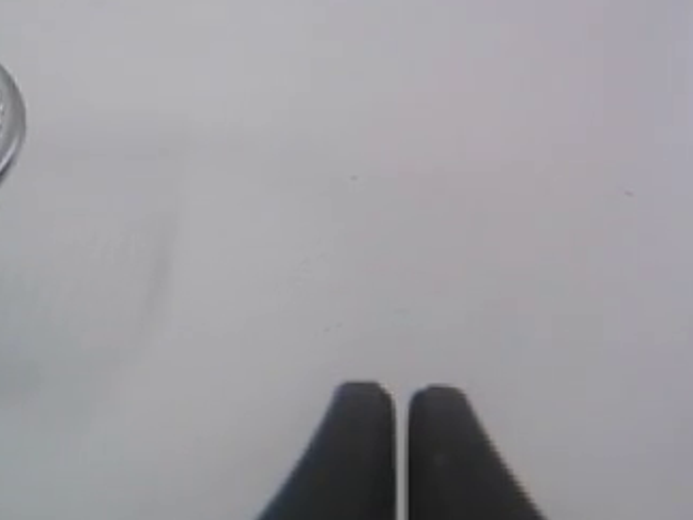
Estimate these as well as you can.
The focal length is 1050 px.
Prompt: hey which is further back, the surface at (x=642, y=170) or the surface at (x=614, y=444)
Tell me briefly.
Response: the surface at (x=642, y=170)

Prompt: Which of these is closer to the viewer: the surface at (x=587, y=16) or the surface at (x=187, y=349)? Answer in a sentence.
Response: The surface at (x=187, y=349) is closest.

Prompt: Measure the surface at (x=642, y=170) to the surface at (x=187, y=349), straight line. Answer in a sentence.
Response: I get 20.5 cm.

Prompt: How far away does the surface at (x=276, y=86) sit from the point where this was shot? Tell me briefly.
Response: Around 50.4 cm.

Prompt: distance the surface at (x=309, y=289) and the surface at (x=587, y=16)
Tell me briefly.
Response: About 25.9 cm.

Prompt: Depth reading at the surface at (x=309, y=289)? Tell me briefly.
Response: Maybe 38.8 cm.

